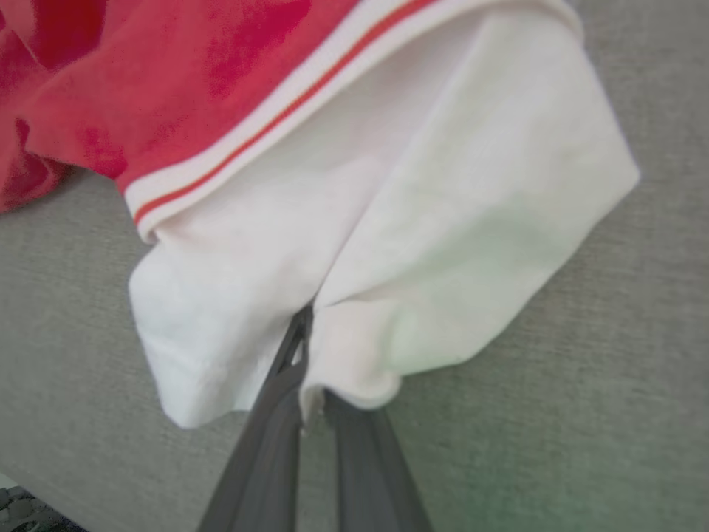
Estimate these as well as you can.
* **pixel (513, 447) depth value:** 89 mm
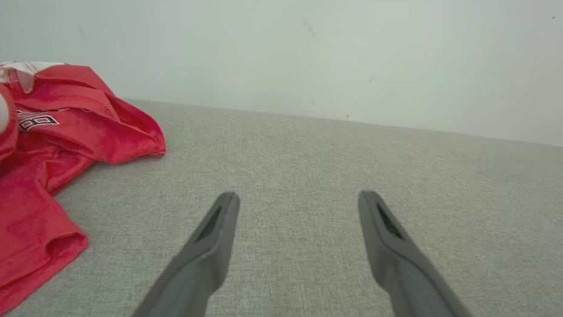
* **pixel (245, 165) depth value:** 261 mm
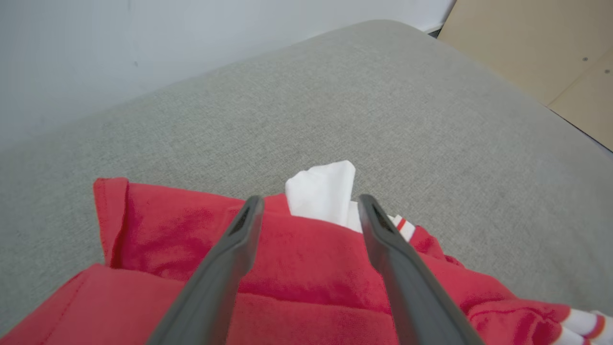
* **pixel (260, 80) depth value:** 271 mm
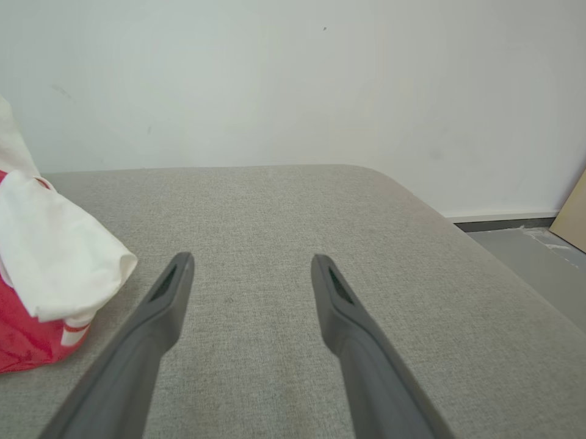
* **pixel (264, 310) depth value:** 216 mm
